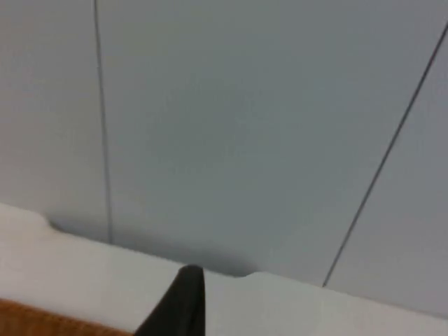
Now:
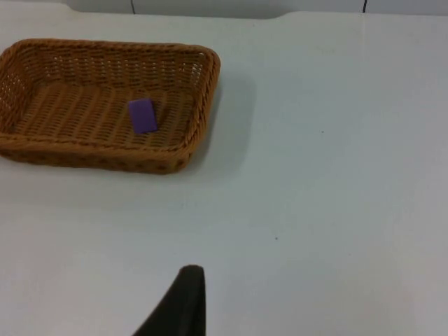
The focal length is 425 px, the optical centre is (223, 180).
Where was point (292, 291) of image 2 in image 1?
out of view
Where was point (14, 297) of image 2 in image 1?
out of view
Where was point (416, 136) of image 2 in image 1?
out of view
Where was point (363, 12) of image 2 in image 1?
[323, 287]
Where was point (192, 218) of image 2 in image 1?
out of view
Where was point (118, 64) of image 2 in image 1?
out of view
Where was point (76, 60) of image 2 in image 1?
[38, 328]
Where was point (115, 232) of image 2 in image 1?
out of view
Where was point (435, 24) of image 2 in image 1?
[388, 316]
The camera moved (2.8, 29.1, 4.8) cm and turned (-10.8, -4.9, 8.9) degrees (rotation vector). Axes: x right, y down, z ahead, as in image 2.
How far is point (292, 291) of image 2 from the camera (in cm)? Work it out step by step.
In image 1: out of view, so can't triangulate
Depth by eye ≈ 40.5 cm
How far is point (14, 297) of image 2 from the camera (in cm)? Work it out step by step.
In image 1: out of view, so can't triangulate
Depth by eye ≈ 41.8 cm
